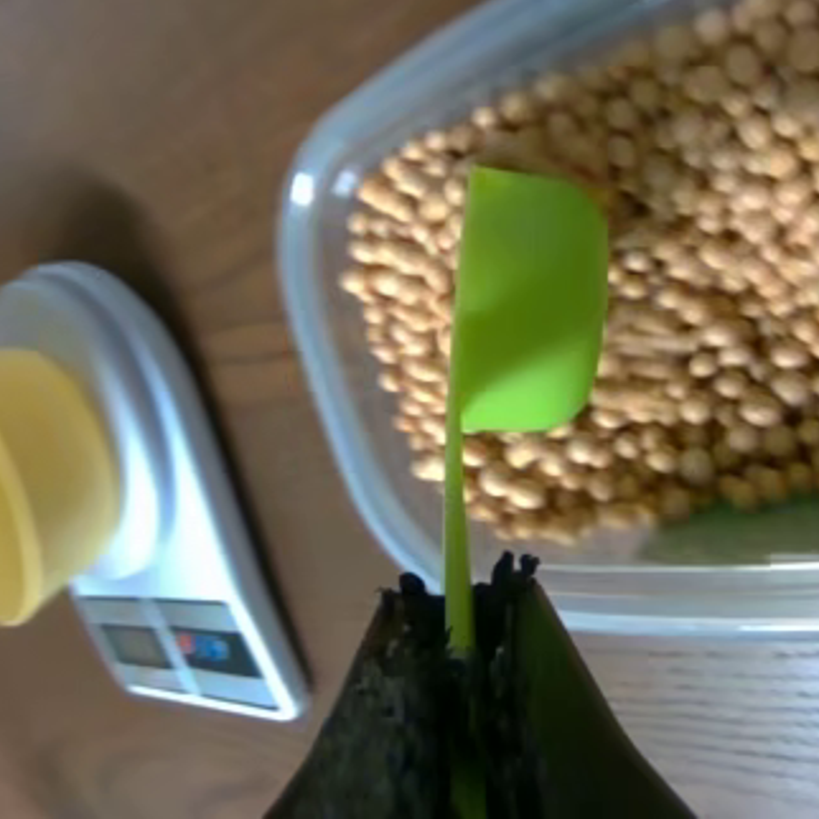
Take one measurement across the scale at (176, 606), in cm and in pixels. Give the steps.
Real size ≈ 21.7 cm
Opposite edges: (46, 266), (217, 707)
Apparent size = √((217 − 46)² + (707 − 266)²) = 473 px
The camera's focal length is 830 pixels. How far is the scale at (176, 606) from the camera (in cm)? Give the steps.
Depth = focal length × real size / apparent size = 830 × 21.7 / 473 = 38.1 cm
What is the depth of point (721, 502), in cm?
16.8
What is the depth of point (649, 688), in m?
0.250
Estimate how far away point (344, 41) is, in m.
0.261
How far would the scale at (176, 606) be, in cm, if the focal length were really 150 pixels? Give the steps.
Depth = focal length × real size / apparent size = 150 × 21.7 / 473 = 6.9 cm
